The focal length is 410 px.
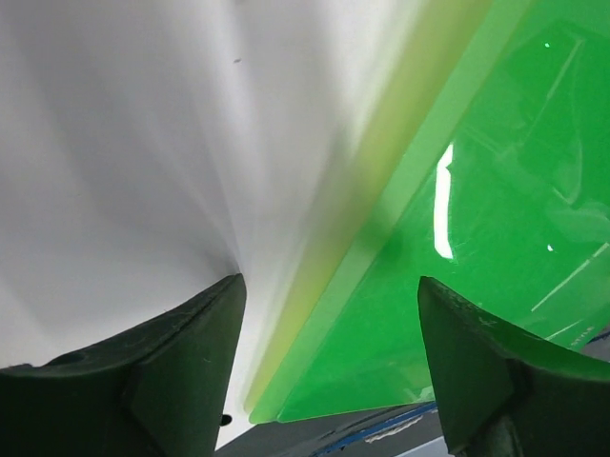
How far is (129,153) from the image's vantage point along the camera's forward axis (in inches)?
4.87

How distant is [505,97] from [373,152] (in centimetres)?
4.8

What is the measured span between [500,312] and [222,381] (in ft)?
0.53

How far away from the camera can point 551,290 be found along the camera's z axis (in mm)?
217

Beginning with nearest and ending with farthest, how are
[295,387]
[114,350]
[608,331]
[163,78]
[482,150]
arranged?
[114,350], [163,78], [482,150], [295,387], [608,331]

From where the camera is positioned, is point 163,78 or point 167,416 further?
point 163,78

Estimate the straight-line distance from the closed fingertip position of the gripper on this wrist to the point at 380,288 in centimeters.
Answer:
3.5

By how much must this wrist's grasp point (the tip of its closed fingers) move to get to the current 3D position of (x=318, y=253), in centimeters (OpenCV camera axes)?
(-0.3, -1.0, 1.7)

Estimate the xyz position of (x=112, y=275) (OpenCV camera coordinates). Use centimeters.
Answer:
(-6.6, 1.6, 14.6)

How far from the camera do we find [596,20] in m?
0.13

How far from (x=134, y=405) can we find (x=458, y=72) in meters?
0.12

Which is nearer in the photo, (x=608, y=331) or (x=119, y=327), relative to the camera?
(x=119, y=327)

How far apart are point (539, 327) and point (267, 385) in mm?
167

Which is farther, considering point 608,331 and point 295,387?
point 608,331

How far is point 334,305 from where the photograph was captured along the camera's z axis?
0.563 feet

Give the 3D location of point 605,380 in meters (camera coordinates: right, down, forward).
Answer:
(0.034, 0.017, 0.043)

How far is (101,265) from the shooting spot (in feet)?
0.47

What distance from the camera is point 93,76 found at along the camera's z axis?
110 millimetres

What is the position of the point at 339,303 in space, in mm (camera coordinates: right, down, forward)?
(15, 32, 172)

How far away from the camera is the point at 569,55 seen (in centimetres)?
13.0

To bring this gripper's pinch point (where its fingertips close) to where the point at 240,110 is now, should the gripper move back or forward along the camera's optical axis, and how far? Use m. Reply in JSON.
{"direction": "back", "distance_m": 0.022}

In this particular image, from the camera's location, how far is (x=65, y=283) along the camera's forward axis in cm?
14.2

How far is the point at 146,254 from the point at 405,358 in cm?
13.6

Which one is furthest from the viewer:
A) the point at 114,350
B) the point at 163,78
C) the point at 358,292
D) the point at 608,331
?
the point at 608,331

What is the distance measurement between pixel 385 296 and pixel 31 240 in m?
0.13

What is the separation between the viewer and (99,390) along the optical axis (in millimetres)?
60

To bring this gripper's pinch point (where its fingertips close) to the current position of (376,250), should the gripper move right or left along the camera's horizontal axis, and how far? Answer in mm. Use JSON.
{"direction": "right", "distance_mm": 19}
